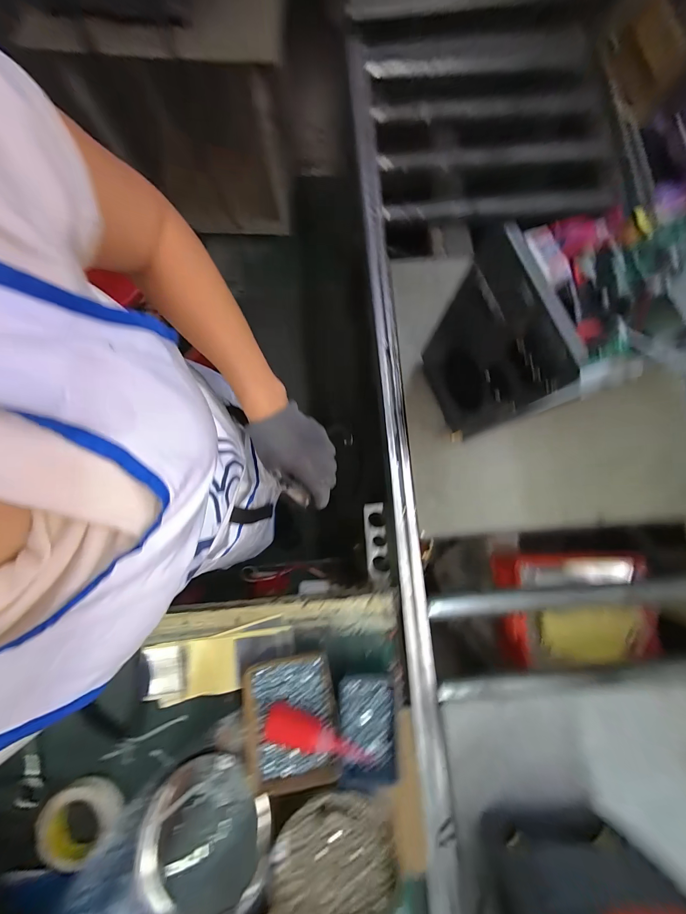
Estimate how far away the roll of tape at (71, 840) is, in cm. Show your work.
Opposite edges: (108, 779), (43, 864)
Physical size ≈ 16.8 cm
Apparent size = √((108 - 43)² + (864 - 779)²) = 107 px
Focal length ≈ 300 px
Distance from the camera = focal length × physical size / apparent size = 300 × 16.8 / 107 = 47.1 cm
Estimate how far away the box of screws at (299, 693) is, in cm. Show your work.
Opposite edges: (284, 657), (293, 793)
Physical size ≈ 22.0 cm
Apparent size = √((293 - 284)² + (793 - 657)²) = 136 px
Distance from the camera = focal length × physical size / apparent size = 300 × 22.0 / 136 = 48.5 cm
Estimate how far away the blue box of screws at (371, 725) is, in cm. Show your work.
Opposite edges: (366, 673), (368, 790)
Physical size ≈ 18.5 cm
Apparent size = √((368 - 366)² + (790 - 673)²) = 117 px
Distance from the camera = focal length × physical size / apparent size = 300 × 18.5 / 117 = 47.4 cm
